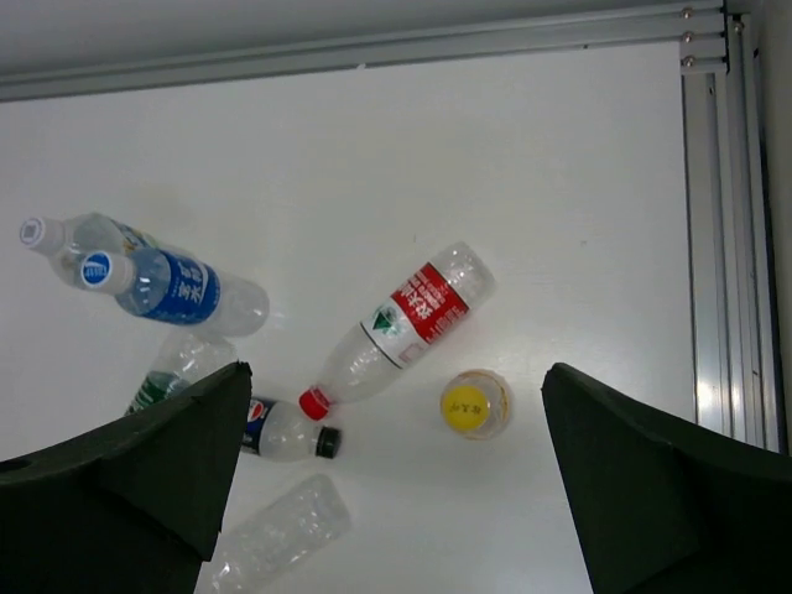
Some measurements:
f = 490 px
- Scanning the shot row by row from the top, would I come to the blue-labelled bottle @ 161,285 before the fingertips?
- yep
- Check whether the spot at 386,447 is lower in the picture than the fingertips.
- yep
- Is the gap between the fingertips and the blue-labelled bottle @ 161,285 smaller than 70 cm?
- yep
